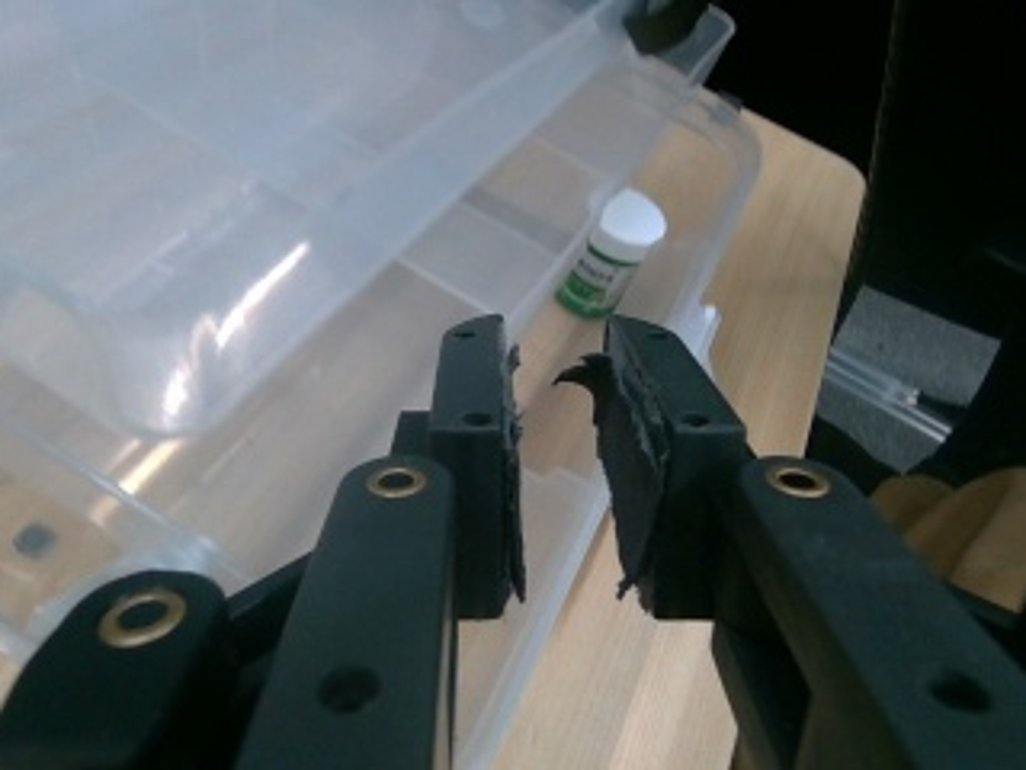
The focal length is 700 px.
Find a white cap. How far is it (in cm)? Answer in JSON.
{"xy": [633, 226], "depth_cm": 32.2}
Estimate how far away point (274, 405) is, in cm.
28.7
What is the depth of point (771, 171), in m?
0.498
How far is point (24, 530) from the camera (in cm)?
23.6
